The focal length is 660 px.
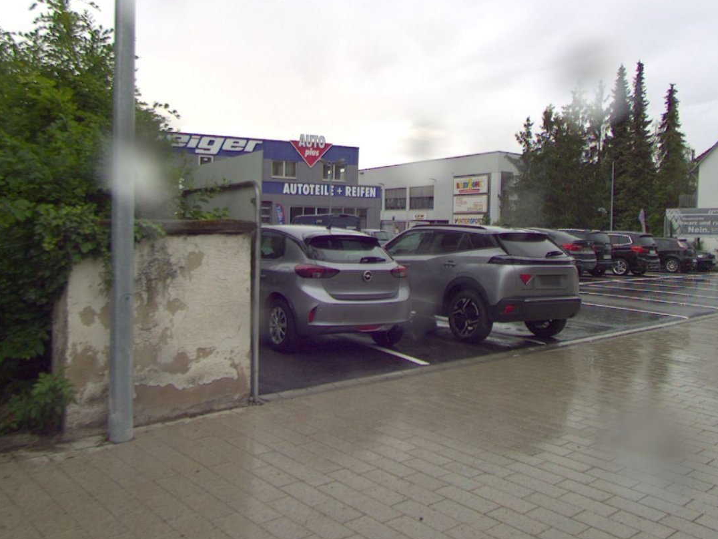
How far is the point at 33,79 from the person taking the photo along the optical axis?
6.04m

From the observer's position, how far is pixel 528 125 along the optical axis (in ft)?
217

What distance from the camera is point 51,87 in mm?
6087

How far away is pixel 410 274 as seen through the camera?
816 centimetres

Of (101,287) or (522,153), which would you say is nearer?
(101,287)

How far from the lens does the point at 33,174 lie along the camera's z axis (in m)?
4.46

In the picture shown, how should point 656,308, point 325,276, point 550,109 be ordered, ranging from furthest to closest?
point 550,109 > point 656,308 > point 325,276

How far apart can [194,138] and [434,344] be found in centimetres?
4758

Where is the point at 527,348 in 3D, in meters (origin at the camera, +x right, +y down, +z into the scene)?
(2.17, 0.97, 8.82)

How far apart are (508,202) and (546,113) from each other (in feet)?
29.8

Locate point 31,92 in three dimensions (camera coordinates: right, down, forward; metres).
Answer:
(-3.16, -1.64, 6.11)

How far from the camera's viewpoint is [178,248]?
481cm

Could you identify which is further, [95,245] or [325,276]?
[325,276]

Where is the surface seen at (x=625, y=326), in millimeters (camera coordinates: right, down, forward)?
(4303, 887, 11161)

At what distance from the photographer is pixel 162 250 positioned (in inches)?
186

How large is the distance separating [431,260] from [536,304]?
1650 mm

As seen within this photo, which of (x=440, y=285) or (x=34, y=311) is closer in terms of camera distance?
(x=34, y=311)

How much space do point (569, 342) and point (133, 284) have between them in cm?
688

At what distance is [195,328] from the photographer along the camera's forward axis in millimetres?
4953

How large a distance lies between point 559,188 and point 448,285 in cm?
5225

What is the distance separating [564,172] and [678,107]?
34.0ft

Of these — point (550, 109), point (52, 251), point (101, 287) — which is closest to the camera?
point (52, 251)

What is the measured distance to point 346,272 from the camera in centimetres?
749
